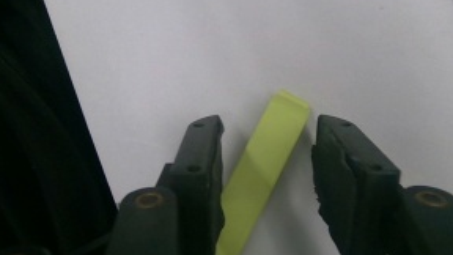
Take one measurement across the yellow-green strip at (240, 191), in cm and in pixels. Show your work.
Real span ≈ 1.3 cm
Edges: (226, 184), (264, 203)
Span in the image = √((264 − 226)² + (203 − 184)²) = 42 px
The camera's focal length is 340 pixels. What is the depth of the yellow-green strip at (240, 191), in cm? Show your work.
Depth = focal length × real span ÷ span in the image = 340 × 1.3 ÷ 42 = 10.5 cm
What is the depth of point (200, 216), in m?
0.068
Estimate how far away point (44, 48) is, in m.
0.219
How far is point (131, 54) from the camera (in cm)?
12.3
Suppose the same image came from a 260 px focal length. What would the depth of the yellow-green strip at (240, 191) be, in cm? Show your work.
Depth = focal length × real span ÷ span in the image = 260 × 1.3 ÷ 42 = 8.0 cm
